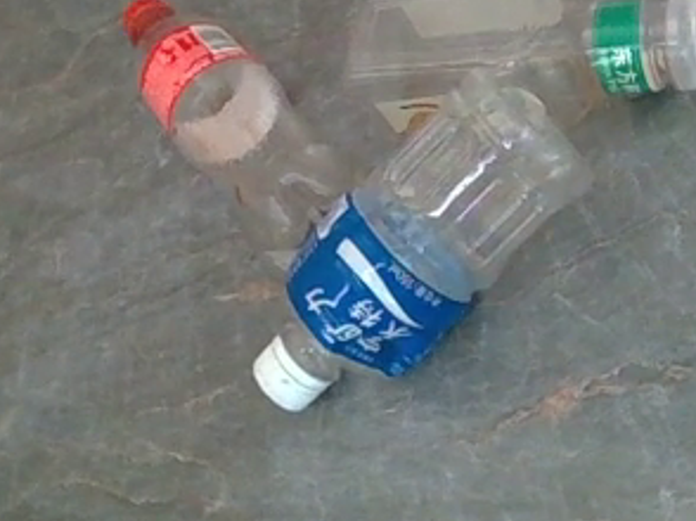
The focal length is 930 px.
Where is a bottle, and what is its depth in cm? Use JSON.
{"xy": [401, 256], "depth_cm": 35.1}
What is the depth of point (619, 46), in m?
0.369
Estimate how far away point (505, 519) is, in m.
0.339
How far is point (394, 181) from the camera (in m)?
0.357
